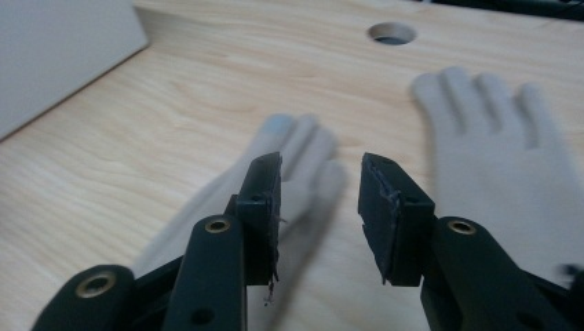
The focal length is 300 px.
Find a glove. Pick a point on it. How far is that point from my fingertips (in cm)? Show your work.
Where the fingertips would meet: at (314, 188), depth ≈ 11.2 cm
Glove: at (507, 181), depth ≈ 16.8 cm
Ahead = object depth - fingertip depth = 16.8 - 11.2 = 5.6 cm
Right of the fingertips ≈ 11.4 cm
Down from the fingertips ≈ 0.0 cm
Total distance = √(ahead² + right² + down²) = √(5.6² + 11.4² + 0.0²) = 12.7 cm
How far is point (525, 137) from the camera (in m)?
0.18
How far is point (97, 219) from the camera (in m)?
0.19
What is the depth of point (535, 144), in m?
0.18
